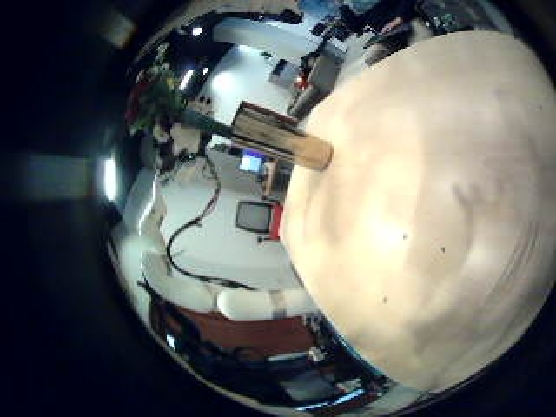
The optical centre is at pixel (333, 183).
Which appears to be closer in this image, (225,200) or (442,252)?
(442,252)

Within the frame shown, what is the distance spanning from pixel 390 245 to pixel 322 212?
217 mm

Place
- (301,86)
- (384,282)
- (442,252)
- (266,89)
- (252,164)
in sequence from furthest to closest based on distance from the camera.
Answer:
(266,89), (301,86), (252,164), (384,282), (442,252)

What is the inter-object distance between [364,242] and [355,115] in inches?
12.74

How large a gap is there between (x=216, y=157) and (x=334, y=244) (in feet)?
7.914

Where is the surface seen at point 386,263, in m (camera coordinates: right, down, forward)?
(0.084, 0.127, 0.178)

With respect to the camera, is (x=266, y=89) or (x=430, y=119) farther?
(x=266, y=89)

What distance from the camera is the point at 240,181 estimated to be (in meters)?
1.906

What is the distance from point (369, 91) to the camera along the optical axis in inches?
12.35

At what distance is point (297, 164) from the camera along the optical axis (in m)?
0.378

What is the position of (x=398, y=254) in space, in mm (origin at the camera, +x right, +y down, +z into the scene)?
(97, 107, 168)

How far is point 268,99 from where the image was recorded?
3.047 m

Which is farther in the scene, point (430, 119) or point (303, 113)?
point (303, 113)

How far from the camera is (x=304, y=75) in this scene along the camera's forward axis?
7.463 ft

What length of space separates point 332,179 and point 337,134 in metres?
0.148

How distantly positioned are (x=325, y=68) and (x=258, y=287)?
12.793ft

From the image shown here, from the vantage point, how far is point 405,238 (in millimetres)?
167

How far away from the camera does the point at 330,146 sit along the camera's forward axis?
395mm

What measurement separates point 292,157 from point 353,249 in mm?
274

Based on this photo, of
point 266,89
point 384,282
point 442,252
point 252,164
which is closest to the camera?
point 442,252

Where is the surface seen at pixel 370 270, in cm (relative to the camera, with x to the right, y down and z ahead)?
(6.4, 15.1, 19.7)

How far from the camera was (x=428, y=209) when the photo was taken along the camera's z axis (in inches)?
6.00

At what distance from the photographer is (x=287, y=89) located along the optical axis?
10.722 ft
